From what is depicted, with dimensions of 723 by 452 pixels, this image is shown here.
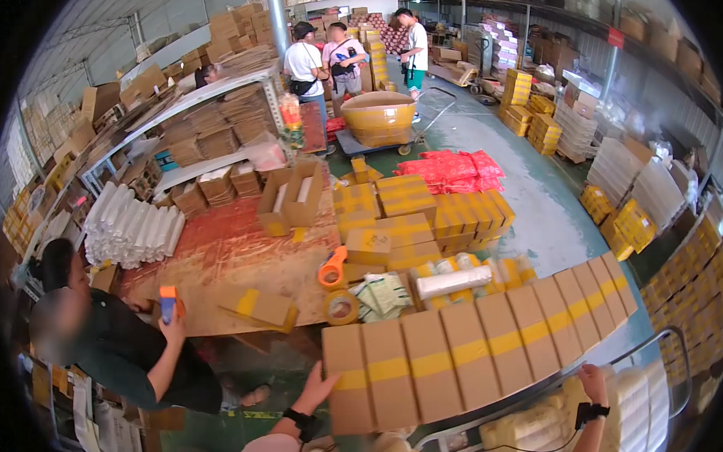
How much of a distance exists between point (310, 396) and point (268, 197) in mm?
858

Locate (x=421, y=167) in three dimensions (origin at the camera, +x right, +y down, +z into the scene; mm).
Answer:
(419, -411, 1678)

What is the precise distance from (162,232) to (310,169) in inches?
34.90

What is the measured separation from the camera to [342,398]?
19.52 inches

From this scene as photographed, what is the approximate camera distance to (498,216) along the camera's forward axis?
60.73 inches

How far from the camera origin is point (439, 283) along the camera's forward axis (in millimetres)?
818

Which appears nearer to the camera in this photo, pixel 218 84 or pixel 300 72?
pixel 218 84

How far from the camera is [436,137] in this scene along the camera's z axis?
3283 mm

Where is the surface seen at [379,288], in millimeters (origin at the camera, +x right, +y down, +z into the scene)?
(67, 231, 899)

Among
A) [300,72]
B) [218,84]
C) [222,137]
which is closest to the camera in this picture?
[218,84]

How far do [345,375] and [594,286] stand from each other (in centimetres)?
87.1

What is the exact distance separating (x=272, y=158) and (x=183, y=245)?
2.209ft

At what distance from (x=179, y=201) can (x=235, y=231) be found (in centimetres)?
45.6

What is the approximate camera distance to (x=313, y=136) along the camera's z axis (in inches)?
65.63

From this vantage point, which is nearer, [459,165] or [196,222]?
[196,222]

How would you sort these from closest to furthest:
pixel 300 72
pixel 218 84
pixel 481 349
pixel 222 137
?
pixel 481 349 < pixel 218 84 < pixel 222 137 < pixel 300 72

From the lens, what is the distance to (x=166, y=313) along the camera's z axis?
1.842 ft

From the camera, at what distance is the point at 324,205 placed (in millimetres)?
1168

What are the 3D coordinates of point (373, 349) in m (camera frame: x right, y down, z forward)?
(0.027, 0.307, 0.567)

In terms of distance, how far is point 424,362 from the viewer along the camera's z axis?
530 mm

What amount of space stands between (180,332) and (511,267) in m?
1.305

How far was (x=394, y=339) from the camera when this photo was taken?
578 millimetres
